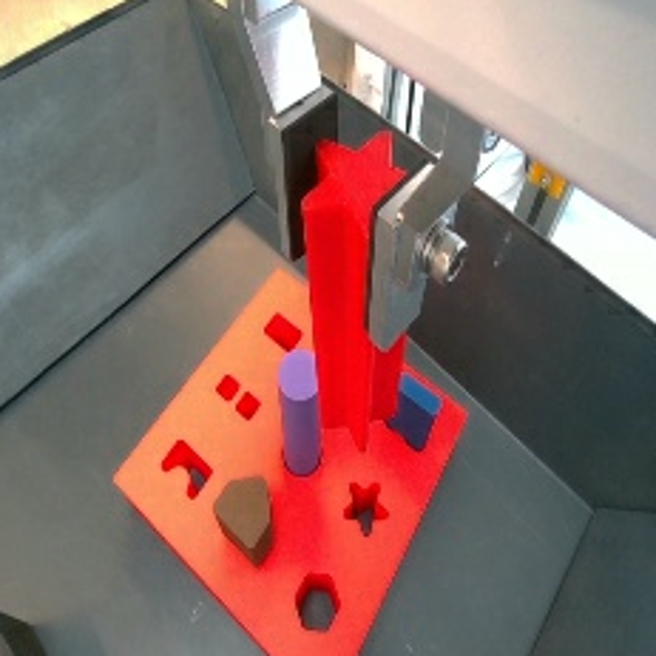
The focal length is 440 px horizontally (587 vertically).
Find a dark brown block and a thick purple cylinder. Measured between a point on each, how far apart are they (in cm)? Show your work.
Dark brown block: pixel (242, 509), depth ≈ 32.2 cm
Thick purple cylinder: pixel (299, 398), depth ≈ 30.4 cm
Difference in the image plane ≈ 7.5 cm
Depth difference = 32.2 - 30.4 = 1.8 cm
Straight-line distance = √(difference in the image plane² + depth difference²) = √(7.5² + 1.8²) = 7.7 cm
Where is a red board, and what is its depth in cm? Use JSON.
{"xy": [225, 418], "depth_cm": 40.7}
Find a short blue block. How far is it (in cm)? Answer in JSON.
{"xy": [418, 407], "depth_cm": 36.5}
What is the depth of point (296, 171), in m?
0.14
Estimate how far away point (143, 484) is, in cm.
37.9
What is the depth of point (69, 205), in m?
0.48
